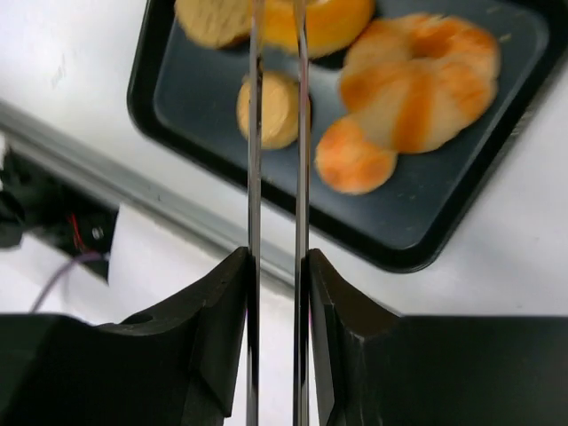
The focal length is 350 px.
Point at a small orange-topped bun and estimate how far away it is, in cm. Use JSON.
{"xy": [351, 164], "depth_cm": 28.2}
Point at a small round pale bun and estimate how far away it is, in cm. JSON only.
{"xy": [280, 95], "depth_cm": 28.9}
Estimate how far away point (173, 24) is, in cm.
34.6
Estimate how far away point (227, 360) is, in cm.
9.4
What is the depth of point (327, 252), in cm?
34.9
